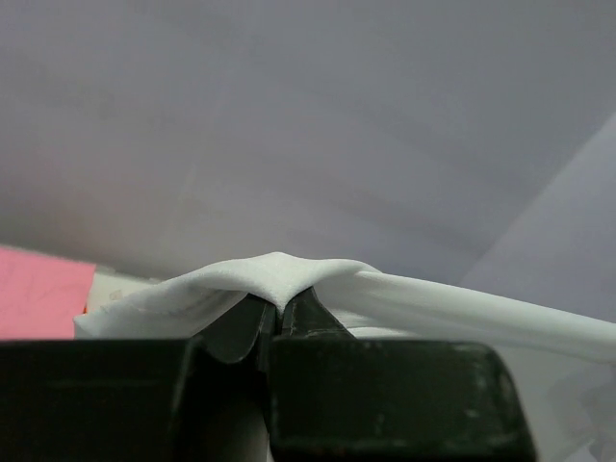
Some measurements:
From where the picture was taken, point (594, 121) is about 859 millimeters away.
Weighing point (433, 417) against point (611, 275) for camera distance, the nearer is point (433, 417).
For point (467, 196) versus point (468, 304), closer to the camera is point (468, 304).
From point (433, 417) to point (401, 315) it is 133 millimeters.
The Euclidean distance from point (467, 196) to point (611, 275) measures 332 millimeters.
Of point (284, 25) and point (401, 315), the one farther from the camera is point (284, 25).
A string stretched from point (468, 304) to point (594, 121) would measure 972 millimeters.
